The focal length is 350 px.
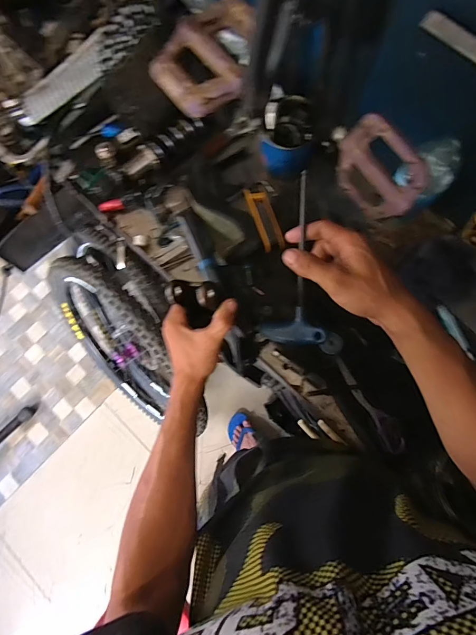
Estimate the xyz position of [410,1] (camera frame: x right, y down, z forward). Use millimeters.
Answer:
(203, -371, 407)

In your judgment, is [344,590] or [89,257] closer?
[344,590]

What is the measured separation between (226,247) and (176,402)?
294mm

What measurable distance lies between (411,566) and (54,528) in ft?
4.900

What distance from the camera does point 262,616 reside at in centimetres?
21.5

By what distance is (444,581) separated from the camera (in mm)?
212

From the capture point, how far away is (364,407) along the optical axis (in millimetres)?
549

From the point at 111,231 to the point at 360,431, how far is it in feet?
1.842

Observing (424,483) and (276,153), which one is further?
(276,153)

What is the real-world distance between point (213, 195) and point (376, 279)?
37.9 centimetres

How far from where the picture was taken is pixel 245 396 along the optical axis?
1.390m

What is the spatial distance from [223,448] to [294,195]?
104.3cm

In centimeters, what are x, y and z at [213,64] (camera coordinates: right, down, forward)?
(-2.2, -23.6, 32.3)

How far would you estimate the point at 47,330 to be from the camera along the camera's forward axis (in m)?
1.489

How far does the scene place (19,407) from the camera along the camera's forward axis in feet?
4.665

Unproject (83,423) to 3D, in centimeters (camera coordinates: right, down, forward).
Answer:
(-62.7, 43.2, 140.5)

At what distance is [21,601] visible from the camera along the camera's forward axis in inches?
49.15

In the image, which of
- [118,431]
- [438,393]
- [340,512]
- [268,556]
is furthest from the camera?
[118,431]

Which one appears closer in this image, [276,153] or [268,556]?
[268,556]

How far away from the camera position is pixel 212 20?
0.340m

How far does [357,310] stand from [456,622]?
0.235 meters

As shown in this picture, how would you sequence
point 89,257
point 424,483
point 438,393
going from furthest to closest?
point 89,257
point 424,483
point 438,393

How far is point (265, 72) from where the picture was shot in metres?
0.287
